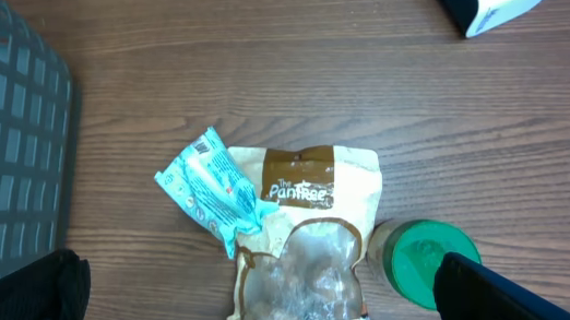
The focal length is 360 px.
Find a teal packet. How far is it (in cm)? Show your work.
Location: (203, 181)
Endpoints: (192, 217), (241, 174)
Apparent size = sqrt((241 - 192)^2 + (217 - 174)^2) = 65 px
Real size: about 6.2 cm
Depth = focal length * real size / apparent size = 360 * 6.2 / 65 = 34.3 cm
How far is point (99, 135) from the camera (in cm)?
39.5
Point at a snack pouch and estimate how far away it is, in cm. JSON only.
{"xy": [298, 294], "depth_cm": 31.2}
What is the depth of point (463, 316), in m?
0.08
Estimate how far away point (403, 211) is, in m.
0.35
